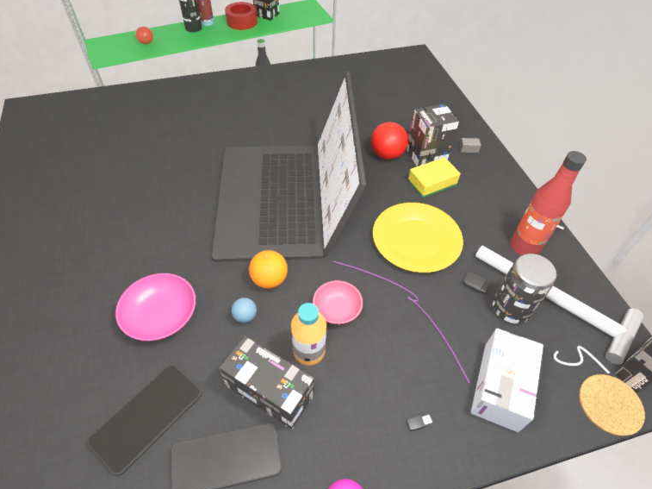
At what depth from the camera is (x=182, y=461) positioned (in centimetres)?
66.4

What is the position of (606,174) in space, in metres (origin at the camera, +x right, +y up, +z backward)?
(1.270, 0.316, -2.103)

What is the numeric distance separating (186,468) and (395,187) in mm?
674

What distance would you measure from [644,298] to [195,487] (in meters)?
1.71

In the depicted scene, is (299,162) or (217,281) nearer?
(217,281)

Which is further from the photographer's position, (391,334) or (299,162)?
(299,162)

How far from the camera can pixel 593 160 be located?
2159 millimetres

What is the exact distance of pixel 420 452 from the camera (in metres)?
0.69

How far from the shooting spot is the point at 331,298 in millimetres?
841

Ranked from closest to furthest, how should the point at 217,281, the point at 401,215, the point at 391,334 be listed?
the point at 391,334
the point at 217,281
the point at 401,215

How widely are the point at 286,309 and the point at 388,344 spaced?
0.624ft

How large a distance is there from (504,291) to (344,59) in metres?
0.86

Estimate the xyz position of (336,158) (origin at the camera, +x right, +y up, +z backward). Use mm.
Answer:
(20, 168, -911)

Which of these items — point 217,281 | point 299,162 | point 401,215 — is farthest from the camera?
point 299,162

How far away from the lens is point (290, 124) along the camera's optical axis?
1155mm

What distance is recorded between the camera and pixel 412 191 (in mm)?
1019

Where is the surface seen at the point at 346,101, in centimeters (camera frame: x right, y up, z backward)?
(4.0, 27.7, -90.6)

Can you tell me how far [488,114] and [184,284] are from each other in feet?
6.59

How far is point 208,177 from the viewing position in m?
1.03

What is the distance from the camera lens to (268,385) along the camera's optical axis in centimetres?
66.9

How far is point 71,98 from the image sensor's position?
47.25 inches

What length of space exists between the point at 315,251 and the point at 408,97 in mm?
576

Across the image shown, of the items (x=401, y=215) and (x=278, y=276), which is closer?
(x=278, y=276)
